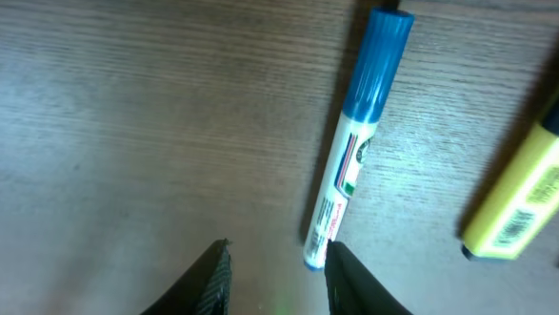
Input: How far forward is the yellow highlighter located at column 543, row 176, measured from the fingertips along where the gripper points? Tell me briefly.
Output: 37 millimeters from the fingertips.
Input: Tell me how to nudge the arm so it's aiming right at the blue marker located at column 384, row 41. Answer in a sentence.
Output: Translate 34 millimeters to the right and 59 millimeters up.
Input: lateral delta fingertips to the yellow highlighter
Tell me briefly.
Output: Should be 108 millimeters to the right.
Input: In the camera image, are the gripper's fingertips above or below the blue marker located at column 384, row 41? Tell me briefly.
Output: The gripper's fingertips appear below the blue marker located at column 384, row 41 in the camera image.
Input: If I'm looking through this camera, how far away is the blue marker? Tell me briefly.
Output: Around 101 millimeters.
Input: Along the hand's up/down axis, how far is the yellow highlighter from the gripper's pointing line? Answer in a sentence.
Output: You need 6 millimeters up.
